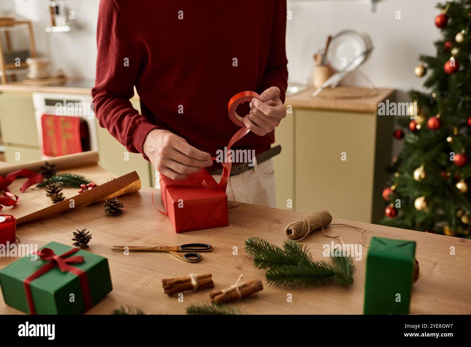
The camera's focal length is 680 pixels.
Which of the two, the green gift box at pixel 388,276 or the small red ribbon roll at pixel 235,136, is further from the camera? The small red ribbon roll
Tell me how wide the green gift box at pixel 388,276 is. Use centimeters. 7 centimeters
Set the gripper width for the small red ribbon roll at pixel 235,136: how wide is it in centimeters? 2 centimeters
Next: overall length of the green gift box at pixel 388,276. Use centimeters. 12 centimeters
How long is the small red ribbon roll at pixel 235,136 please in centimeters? 21 centimeters
